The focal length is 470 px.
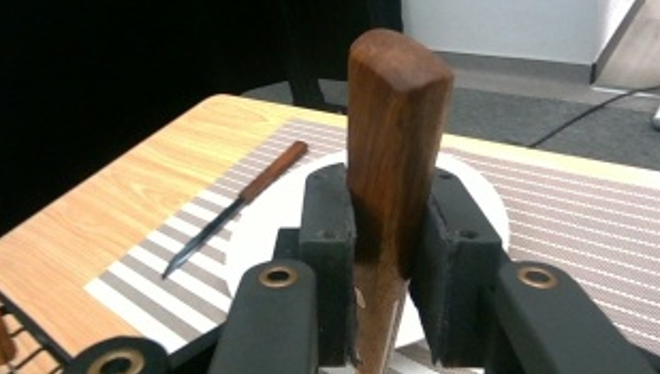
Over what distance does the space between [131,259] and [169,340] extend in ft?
0.397

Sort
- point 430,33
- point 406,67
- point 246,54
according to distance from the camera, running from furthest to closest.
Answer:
point 430,33
point 246,54
point 406,67

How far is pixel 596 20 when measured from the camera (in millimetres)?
1461

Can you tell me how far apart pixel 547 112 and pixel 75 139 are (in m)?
1.409

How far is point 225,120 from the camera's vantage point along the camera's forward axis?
634mm

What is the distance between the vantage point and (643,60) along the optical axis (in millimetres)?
1615

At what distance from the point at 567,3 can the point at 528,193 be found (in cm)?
139.0

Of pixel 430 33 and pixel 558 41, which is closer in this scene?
pixel 558 41

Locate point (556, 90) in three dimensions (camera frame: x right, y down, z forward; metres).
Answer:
(0.805, -0.342, 1.623)

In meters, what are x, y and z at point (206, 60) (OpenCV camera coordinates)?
(-0.363, -0.370, 1.359)

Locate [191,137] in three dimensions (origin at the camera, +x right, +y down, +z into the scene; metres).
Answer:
(-0.183, -0.065, 0.616)

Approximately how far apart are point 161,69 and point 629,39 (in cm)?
171.8

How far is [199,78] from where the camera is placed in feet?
4.433

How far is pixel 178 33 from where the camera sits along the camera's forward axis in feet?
4.108

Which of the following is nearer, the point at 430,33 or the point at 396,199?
the point at 396,199

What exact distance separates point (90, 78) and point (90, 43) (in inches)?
3.00

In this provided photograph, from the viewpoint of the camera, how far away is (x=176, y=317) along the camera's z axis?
0.377 m

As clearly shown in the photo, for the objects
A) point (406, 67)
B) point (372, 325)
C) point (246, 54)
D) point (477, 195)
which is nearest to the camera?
point (406, 67)

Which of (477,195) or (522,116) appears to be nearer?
(477,195)

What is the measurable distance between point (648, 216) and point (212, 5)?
127.8 centimetres

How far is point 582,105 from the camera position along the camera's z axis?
1526mm

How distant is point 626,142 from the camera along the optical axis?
1.342 meters

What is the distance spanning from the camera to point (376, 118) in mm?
76
